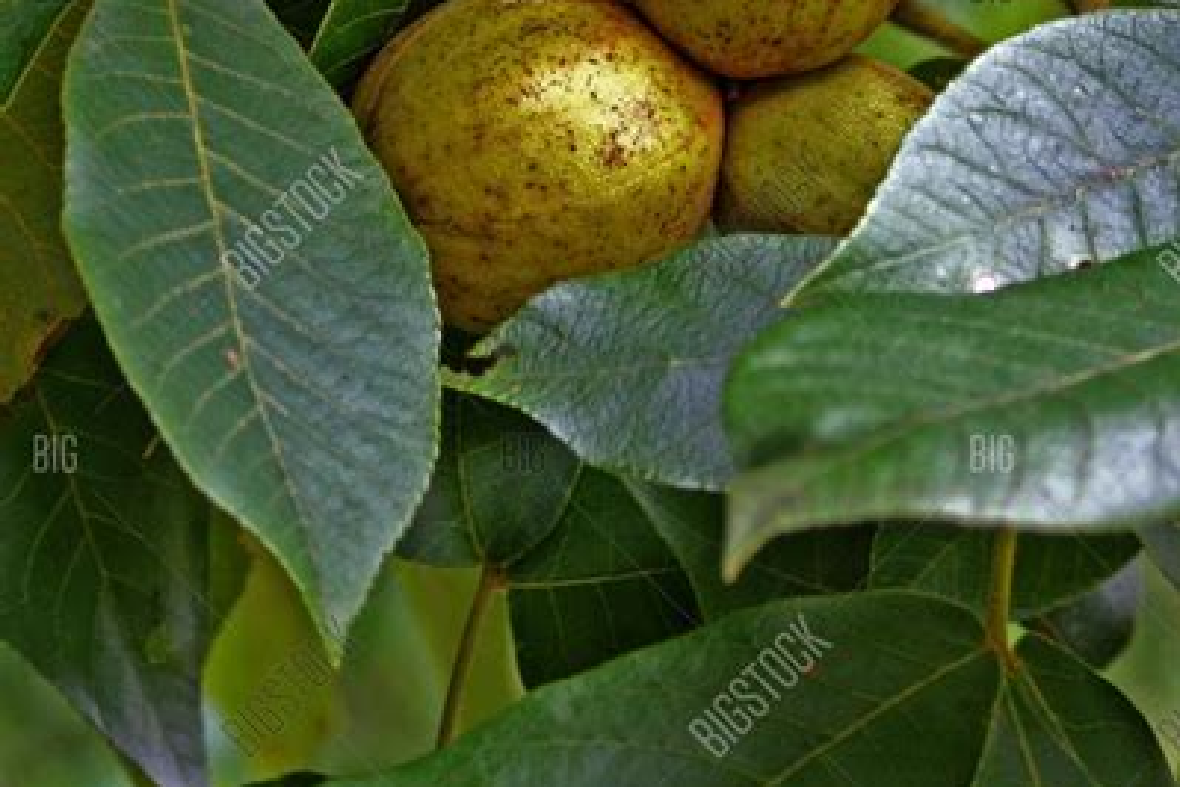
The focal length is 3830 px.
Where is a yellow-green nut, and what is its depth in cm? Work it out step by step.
Location: (539, 140)
Opposite edges: (362, 125), (720, 155)
Size in pixels = √((720 - 362)² + (155 - 125)²) = 359 px
Real size ≈ 3.9 cm
Depth = focal length · real size / size in pixels = 3830 · 3.9 / 359 = 41.6 cm
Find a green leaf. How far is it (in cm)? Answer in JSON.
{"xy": [666, 764], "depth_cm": 38.3}
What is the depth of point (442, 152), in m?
0.409
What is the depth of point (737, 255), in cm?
38.8
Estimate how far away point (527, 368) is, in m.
0.383
